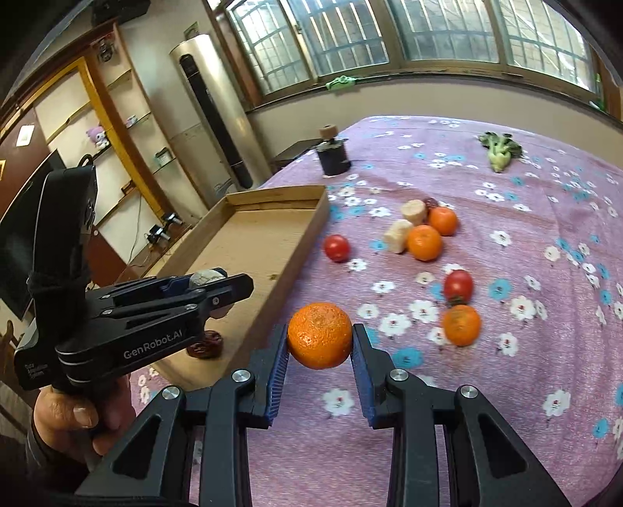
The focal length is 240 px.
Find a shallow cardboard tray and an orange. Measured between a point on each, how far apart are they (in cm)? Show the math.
Shallow cardboard tray: at (263, 234), depth ≈ 34.4 cm
Orange: at (321, 328), depth ≈ 10.4 cm
Gap across the image ≈ 11.1 cm
Depth gap = 34.4 − 10.4 = 24.0 cm
Straight-line distance = √(gap across the image² + depth gap²) = √(11.1² + 24.0²) = 26.4 cm
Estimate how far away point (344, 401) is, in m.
0.163
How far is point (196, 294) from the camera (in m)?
0.129
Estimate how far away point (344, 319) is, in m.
0.109
